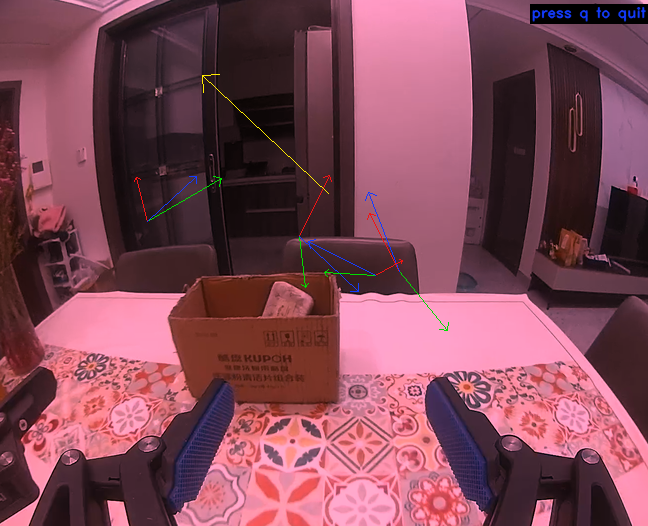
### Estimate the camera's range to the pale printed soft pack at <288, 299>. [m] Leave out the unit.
0.48

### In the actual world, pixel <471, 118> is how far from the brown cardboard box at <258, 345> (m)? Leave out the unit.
1.47

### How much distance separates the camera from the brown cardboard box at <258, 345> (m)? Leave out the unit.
0.37

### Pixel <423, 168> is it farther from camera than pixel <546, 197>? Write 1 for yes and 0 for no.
0

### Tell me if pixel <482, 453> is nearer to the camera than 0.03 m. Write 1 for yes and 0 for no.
0

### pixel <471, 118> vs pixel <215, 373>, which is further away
pixel <471, 118>

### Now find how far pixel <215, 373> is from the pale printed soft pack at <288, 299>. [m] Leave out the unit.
0.17

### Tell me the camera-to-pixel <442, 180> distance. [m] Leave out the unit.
1.40

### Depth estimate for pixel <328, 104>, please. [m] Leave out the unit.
1.50

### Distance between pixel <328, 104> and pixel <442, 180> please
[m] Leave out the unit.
0.72

